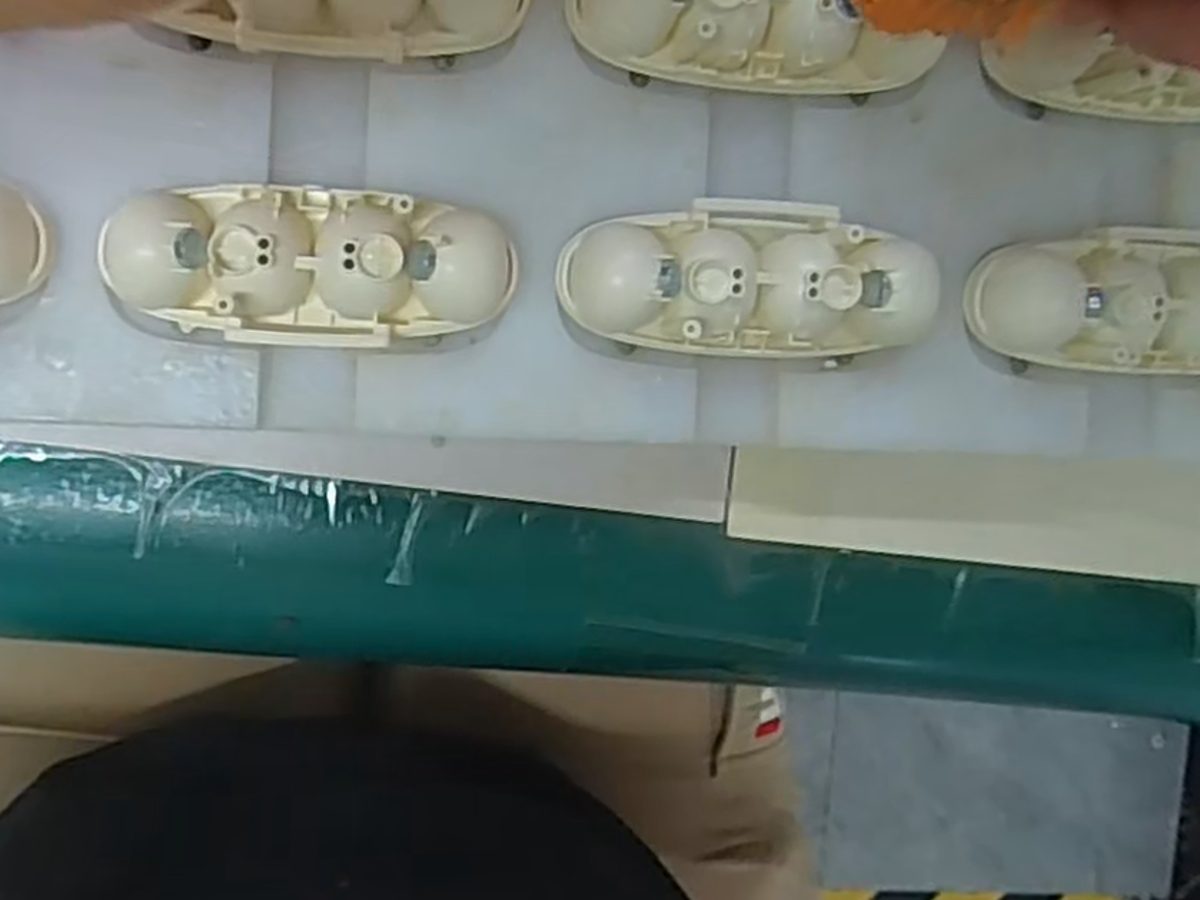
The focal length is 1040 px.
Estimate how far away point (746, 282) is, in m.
0.17
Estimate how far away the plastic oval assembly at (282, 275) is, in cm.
16.4
